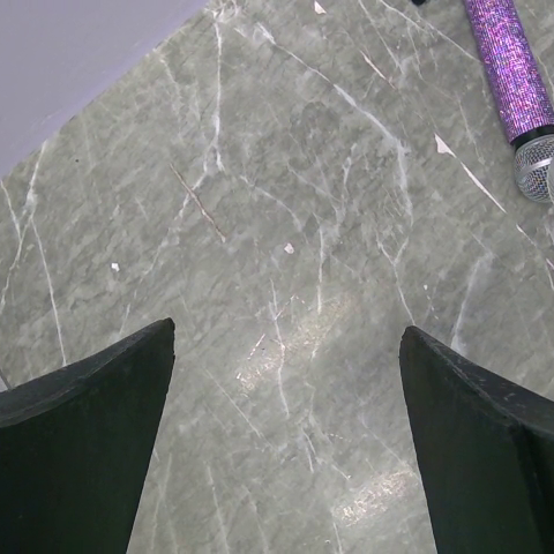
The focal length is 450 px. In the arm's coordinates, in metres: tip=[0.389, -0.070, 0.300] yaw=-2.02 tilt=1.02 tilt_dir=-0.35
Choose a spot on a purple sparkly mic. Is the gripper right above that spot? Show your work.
Purple sparkly mic: at (519, 92)
Where the gripper would land: (347, 338)
Gap right in the picture ≈ 0.156 m
Gap up in the picture ≈ 0.214 m
Picture right, in the arm's axes = (cos(yaw), sin(yaw)) = (cos(-2.02), sin(-2.02)) = (-0.434, -0.901)
Picture up, in the arm's axes = (-sin(yaw), cos(yaw)) = (0.901, -0.434)
Move = gap right · picture right + gap up · picture up = 0.156 · (-0.434, -0.901) + 0.214 · (0.901, -0.434) = (0.125, -0.233) m
Target = tip + move = (0.389, -0.070) + (0.125, -0.233) = (0.514, -0.303) m
Distance to move = √(0.125² + (-0.233)²) = 0.264 m
Lined up (within 0.02 m)? 0.264 ≥ 0.02, so no
